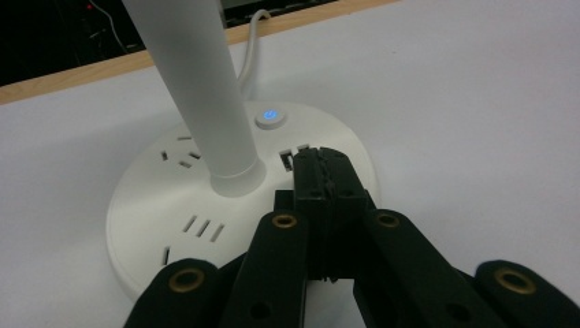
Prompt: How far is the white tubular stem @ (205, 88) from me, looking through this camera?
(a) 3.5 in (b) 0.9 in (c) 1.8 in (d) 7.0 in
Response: a

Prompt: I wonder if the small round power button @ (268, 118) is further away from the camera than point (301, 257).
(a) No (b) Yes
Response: b

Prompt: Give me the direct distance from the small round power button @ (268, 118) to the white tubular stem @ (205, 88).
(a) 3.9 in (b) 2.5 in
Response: b

